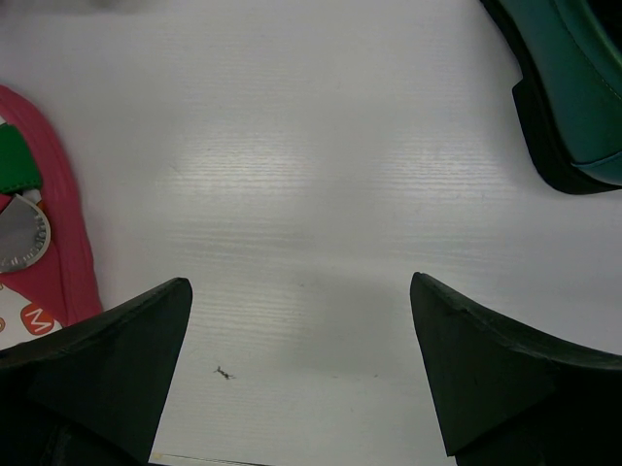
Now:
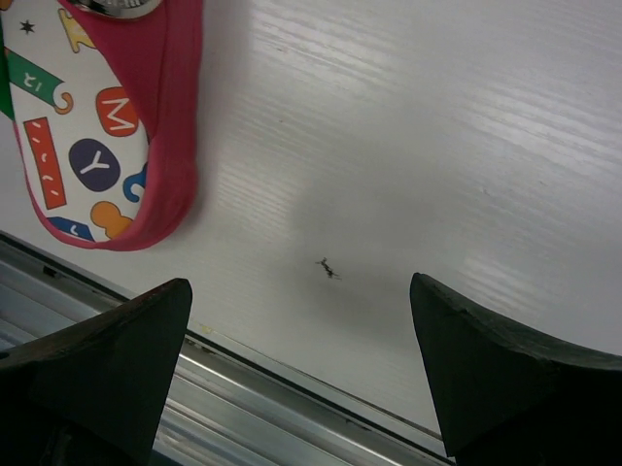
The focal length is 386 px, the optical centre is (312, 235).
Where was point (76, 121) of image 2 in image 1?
[9, 334]
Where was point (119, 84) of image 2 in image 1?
[33, 303]
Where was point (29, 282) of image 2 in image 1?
out of view
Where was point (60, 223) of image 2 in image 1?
hidden
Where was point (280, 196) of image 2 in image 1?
hidden
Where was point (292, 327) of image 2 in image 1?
[214, 428]
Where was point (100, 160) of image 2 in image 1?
hidden
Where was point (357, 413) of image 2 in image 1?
out of view
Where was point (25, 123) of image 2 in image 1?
out of view
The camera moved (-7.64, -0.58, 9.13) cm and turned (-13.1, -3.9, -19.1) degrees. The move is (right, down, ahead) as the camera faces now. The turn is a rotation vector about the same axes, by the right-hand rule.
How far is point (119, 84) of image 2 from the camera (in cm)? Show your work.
In image 1: (33, 303)
Lens distortion: small
Corrected for the turn = (33, 303) rotated by (13.1, 3.9, 19.1) degrees = (75, 127)
Parallax in x = 75 - 119 = -44 px
Pixels from centre = 75 - 312 = -237 px
Depth = (focal length * move right - pixels from centre * move ahead) / parallax = (386 * (-7.64) - (-237) * 9.13) / (-44) = (-2949.04 - (-2163.81)) / (-44) = -785.23 / (-44) = 17.8 cm
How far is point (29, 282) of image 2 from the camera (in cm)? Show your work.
In image 1: out of view, so can't triangulate
Estimated depth ≈ 27.2 cm
